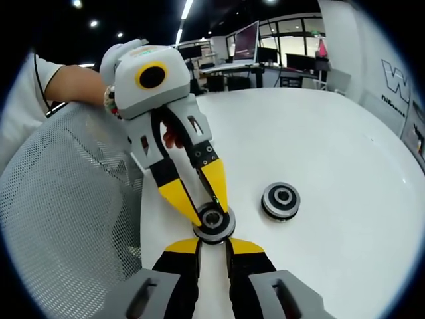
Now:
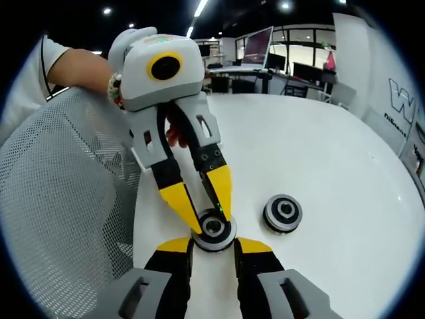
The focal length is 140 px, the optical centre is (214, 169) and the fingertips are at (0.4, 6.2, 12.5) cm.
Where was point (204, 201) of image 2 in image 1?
[203, 195]
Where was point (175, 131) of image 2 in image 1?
[171, 134]
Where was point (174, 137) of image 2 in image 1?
[171, 139]
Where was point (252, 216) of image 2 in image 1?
[250, 205]
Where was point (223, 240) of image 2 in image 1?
[223, 230]
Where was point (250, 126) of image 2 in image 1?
[244, 121]
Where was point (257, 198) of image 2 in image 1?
[255, 187]
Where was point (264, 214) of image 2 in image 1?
[262, 202]
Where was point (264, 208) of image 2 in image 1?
[262, 196]
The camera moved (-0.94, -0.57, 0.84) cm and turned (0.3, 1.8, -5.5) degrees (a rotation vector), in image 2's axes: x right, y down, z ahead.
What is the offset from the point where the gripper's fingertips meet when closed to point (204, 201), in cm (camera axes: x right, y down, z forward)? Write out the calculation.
Match in image 1: (203, 195)
Lens distortion: small
Without the rotation = (203, 195) rotated by (-0.3, -1.8, 5.5) degrees = (196, 194)
Shift in x = 196 - 204 = -8 px, too small to triangulate
Depth ≈ 16.1 cm
Right of the camera = (x - centre x) × depth / focal length = (204 - 214) × 16.1 / 140 = -1.1 cm
Down from the camera = (y - centre y) × depth / focal length = (201 - 169) × 16.1 / 140 = 3.7 cm
Offset = (right, down, depth) - fingertips = (-1.1, 3.7, 16.1) - (0.4, 6.2, 12.5) = (-1.5, -2.5, 3.6) cm
Between the fingers? no
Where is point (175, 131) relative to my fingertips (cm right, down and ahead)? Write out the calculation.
Match in image 1: (171, 134)
Lens distortion: small
Without the rotation = (171, 134) rotated by (-0.3, -1.8, 5.5) degrees = (170, 130)
Shift in x = 170 - 175 = -5 px, too small to triangulate
Depth ≈ 16.0 cm
Right of the camera ≈ -4.6 cm
Down from the camera ≈ -4.5 cm
Offset = (right, down, depth) - fingertips = (-4.6, -4.5, 16.0) - (0.4, 6.2, 12.5) = (-5.0, -10.7, 3.5) cm
Between the fingers? no
